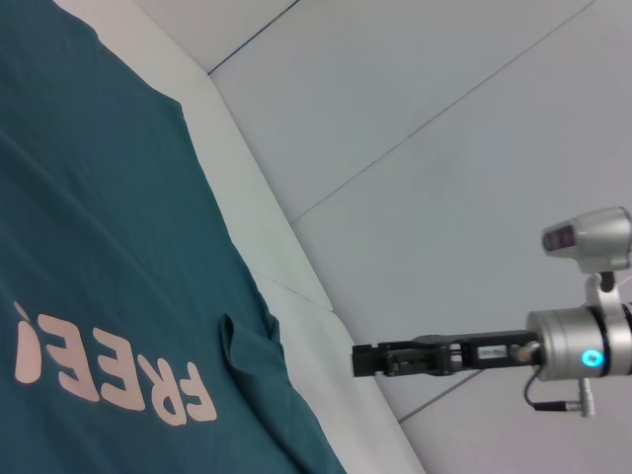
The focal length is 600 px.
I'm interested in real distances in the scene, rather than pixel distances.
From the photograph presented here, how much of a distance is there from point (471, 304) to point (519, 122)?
0.29m

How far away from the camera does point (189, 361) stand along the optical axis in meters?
0.45

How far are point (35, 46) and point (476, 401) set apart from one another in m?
0.70

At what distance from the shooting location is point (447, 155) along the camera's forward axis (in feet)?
3.18

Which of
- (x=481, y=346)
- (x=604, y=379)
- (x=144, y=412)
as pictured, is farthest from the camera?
(x=604, y=379)

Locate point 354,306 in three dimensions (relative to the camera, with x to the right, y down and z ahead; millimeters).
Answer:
(72, 106, 971)

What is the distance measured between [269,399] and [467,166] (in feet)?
1.88

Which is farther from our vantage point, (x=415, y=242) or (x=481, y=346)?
(x=415, y=242)

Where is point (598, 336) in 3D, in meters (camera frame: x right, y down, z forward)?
(0.246, 0.081, 0.517)

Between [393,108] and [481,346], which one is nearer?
[481,346]

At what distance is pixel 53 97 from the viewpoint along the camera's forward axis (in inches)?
20.37

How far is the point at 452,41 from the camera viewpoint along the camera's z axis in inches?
39.88

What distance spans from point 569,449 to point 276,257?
466 millimetres

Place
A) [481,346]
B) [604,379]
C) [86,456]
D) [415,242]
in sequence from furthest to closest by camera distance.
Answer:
[415,242]
[604,379]
[481,346]
[86,456]

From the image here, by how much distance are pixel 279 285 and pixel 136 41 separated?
0.42 meters

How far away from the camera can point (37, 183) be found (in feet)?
1.35

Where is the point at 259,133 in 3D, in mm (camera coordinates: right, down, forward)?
(-95, -204, 1138)

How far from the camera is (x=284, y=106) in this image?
1128mm

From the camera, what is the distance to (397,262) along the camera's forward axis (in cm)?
96.0

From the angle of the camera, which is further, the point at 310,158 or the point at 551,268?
the point at 310,158

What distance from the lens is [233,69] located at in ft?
3.93

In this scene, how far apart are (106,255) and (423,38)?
0.78 m

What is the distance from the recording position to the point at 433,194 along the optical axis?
964mm
